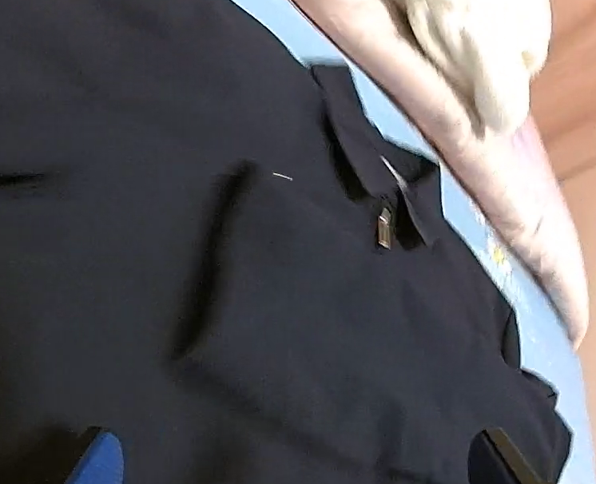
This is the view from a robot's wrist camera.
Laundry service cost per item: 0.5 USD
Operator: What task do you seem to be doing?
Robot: Folding a dark garment
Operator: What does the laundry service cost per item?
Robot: The laundry service costs 0.5 USD per item.
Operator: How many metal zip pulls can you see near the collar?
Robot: One zip pull
Operator: Depth reading at the spot at (423, 232) in metres?
Robot: 0.355
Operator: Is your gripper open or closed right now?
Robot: My gripper is open.
Operator: Give me the direct distance from the spot at (168, 211) to the spot at (594, 278). Give it in metres.
Robot: 1.320
